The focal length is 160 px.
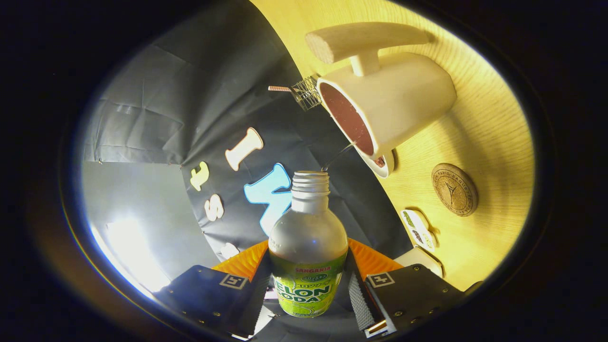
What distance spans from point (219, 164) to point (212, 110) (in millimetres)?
415

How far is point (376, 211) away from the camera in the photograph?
1.890ft

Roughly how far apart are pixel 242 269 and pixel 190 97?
1.04 meters

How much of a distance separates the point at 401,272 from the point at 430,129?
16.9 cm

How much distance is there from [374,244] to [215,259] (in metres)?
1.19

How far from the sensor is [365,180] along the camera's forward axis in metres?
0.60

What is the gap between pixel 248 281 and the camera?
0.06m

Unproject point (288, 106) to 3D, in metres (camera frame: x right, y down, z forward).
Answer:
(-0.106, -0.433, 0.749)

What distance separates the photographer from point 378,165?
0.36 metres

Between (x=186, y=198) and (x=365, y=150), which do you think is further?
(x=186, y=198)

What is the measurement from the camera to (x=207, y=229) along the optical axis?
100.2cm

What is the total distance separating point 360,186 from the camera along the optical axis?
604 millimetres

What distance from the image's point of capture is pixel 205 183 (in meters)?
1.00

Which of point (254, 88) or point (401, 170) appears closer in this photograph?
point (401, 170)

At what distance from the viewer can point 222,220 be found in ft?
3.00

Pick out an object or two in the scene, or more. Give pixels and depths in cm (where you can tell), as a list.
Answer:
- round cork coaster (454, 189)
- white packet (418, 229): 27.9 cm
- small wire strainer (307, 92)
- cream cup (394, 102): 6.3 cm
- wooden table (494, 123)
- small white dish (382, 166)

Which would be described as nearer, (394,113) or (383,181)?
(394,113)

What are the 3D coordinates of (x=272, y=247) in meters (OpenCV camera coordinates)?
(-0.026, 0.060, 0.102)
